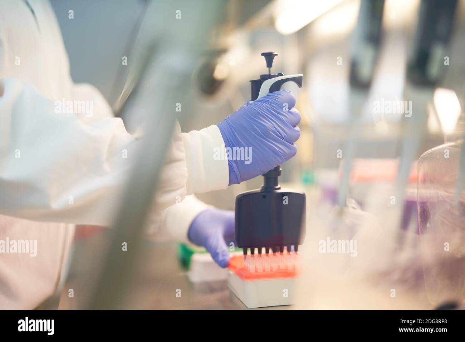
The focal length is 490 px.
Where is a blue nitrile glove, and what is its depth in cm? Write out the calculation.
Pixel: (260, 135)
Opposite edges: (229, 185), (292, 94)
Span in the image = sqrt((292 - 229)^2 + (185 - 94)^2) = 111 px
True span ≈ 13.2 cm
Distance from the camera = focal length * true span / span in the image = 490 * 13.2 / 111 = 58.3 cm
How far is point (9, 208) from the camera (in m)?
0.51
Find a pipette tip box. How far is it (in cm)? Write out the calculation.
Pixel: (264, 278)
Opposite edges: (228, 278), (294, 278)
Span in the image = 294 - 228 = 66 px
True span ≈ 8.1 cm
Distance from the camera = focal length * true span / span in the image = 490 * 8.1 / 66 = 60.1 cm
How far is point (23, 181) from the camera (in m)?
0.49
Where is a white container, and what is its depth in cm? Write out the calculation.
Pixel: (263, 291)
Opposite edges: (229, 287), (295, 294)
Span in the image = sqrt((295 - 229)^2 + (294 - 287)^2) = 66 px
True span ≈ 8.0 cm
Distance from the camera = focal length * true span / span in the image = 490 * 8.0 / 66 = 59.4 cm
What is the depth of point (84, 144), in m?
0.51
